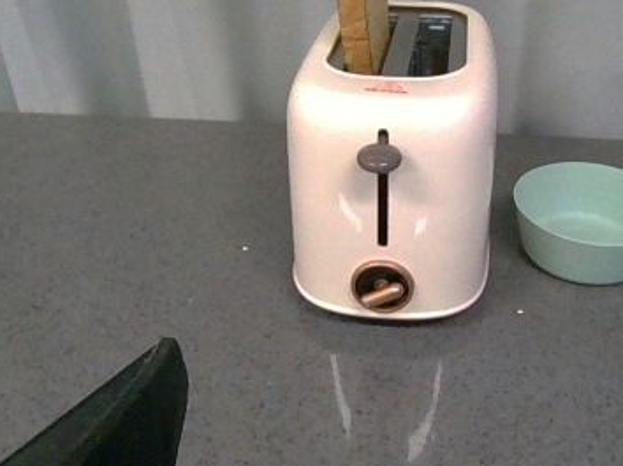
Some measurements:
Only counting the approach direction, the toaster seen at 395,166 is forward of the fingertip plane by 26 centimeters.
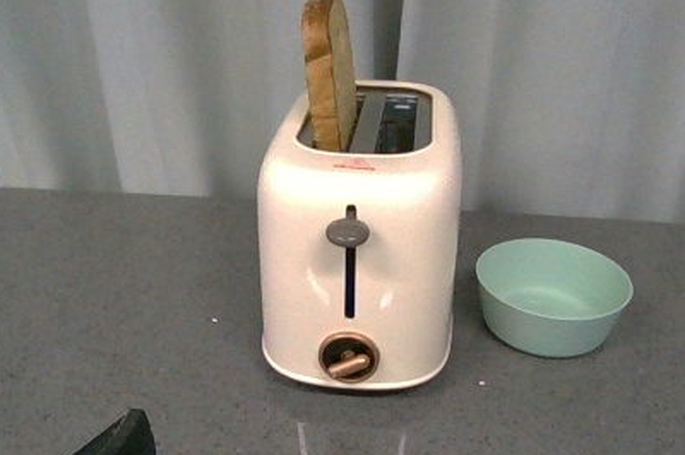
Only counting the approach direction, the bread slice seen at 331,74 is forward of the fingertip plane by 36 centimeters.
